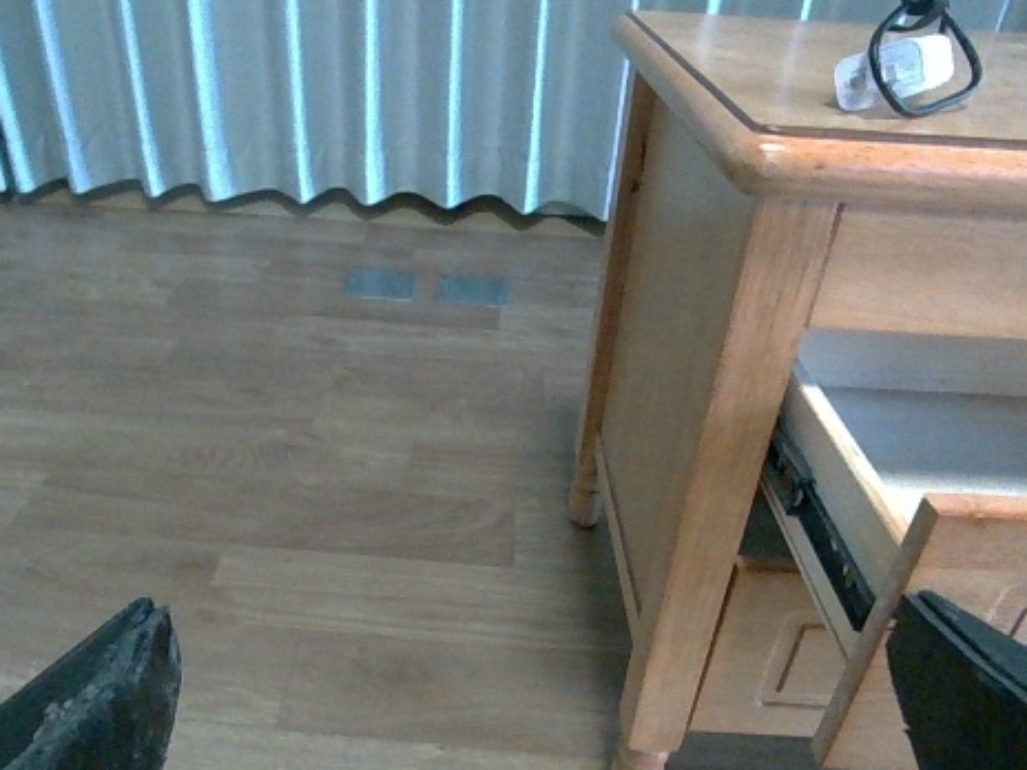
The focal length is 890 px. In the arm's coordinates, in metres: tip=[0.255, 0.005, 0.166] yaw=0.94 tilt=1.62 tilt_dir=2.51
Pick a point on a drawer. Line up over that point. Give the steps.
Drawer: pixel (1003, 501)
Where the gripper would land: below the picture
Gap right in the picture: about 0.194 m
Gap up in the picture: about 0.189 m
Picture right, in the arm's axes = (cos(yaw), sin(yaw)) = (cos(0.94), sin(0.94)) = (0.590, 0.808)
Picture up, in the arm's axes = (-sin(yaw), cos(yaw)) = (-0.808, 0.590)
Move = gap right * picture right + gap up * picture up = 0.194 * (0.590, 0.808) + 0.189 * (-0.808, 0.590) = (-0.038, 0.268) m
Goal = tip + move = (0.255, 0.005) + (-0.038, 0.268) = (0.217, 0.273) m
Distance to move = sqrt((-0.038)^2 + 0.268^2) = 0.271 m
Lined up before the move (within 0.02 m)? 0.271 >= 0.02, so no
